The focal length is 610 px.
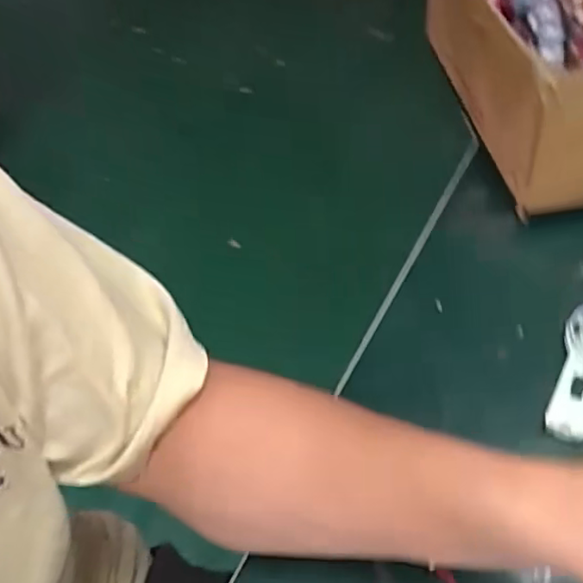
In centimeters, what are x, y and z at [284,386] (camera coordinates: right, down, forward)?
(-0.2, 5.0, 32.0)

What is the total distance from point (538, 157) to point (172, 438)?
0.303 meters

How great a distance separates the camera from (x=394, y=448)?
0.261m

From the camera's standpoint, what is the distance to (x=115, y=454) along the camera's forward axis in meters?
0.300

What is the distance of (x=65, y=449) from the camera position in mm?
292

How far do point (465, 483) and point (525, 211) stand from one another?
285mm

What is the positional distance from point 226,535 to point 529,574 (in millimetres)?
160

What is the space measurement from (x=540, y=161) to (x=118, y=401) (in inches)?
12.45

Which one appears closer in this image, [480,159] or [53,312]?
[53,312]

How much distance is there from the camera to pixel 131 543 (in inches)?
20.16

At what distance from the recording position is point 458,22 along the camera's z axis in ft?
1.681

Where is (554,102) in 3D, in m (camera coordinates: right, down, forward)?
(0.169, -0.121, 0.382)

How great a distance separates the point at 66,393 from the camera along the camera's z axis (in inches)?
10.96

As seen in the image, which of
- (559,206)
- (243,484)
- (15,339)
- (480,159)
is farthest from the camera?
(480,159)

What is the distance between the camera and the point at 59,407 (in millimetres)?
280

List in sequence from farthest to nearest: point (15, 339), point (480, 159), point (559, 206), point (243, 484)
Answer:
point (480, 159)
point (559, 206)
point (243, 484)
point (15, 339)

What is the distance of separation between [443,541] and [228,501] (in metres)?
0.107

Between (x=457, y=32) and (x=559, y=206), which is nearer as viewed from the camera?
(x=559, y=206)

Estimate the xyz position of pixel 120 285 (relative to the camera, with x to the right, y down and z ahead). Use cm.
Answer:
(-8.4, -0.1, 33.7)

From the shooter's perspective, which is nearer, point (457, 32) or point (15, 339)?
point (15, 339)

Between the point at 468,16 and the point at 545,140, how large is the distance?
0.458ft

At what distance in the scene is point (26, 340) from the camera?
10.32 inches

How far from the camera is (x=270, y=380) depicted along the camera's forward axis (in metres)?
0.328
